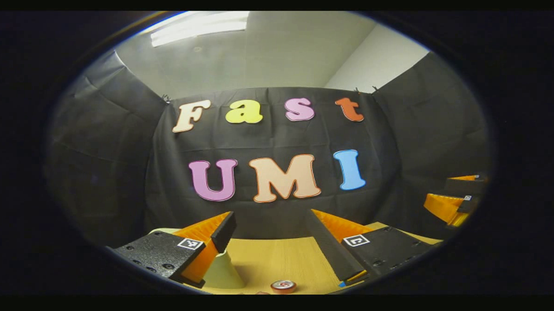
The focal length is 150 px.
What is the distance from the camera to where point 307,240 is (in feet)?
2.296

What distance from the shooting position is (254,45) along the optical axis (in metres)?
1.397

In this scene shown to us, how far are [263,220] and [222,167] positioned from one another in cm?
39.5

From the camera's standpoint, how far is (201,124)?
0.840 m

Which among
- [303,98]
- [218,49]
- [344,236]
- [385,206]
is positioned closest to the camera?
[344,236]

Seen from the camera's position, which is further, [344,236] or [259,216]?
[259,216]

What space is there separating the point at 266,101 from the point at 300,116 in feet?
0.846

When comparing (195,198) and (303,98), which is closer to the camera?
(195,198)

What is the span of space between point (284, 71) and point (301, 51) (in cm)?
48.3

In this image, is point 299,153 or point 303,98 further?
point 303,98

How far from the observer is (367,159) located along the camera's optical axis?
2.415 ft

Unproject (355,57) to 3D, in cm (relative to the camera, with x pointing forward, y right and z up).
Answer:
(143.8, 117.2, 161.5)

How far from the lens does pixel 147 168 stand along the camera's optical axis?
2.212 ft

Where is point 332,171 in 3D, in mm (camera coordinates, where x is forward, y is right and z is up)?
(728, 292, -97)

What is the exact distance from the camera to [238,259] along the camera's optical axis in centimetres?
55.5

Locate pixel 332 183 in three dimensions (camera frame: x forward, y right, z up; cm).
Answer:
(71.4, 29.0, -16.5)

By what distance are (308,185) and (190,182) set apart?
25.86 inches

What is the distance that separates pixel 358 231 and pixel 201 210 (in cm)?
85.5

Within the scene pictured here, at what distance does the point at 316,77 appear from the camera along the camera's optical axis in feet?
6.936

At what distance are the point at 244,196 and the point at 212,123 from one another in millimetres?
550

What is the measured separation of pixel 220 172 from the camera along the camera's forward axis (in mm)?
739

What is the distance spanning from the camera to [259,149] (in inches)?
30.83

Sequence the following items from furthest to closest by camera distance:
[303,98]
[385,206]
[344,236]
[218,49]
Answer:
[218,49]
[303,98]
[385,206]
[344,236]
